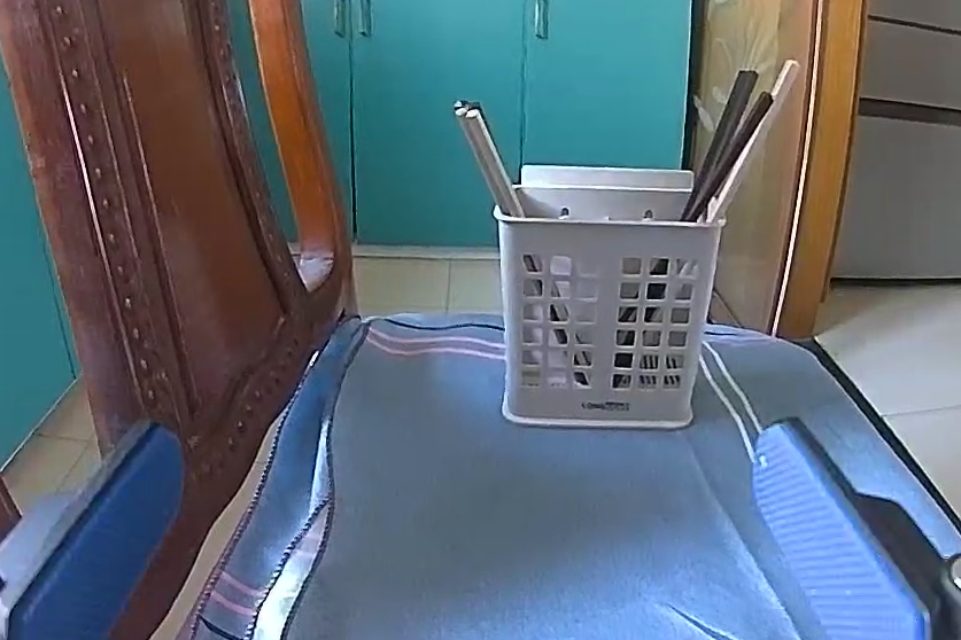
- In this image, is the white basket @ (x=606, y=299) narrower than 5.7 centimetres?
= No.
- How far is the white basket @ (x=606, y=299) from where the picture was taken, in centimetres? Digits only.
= 43
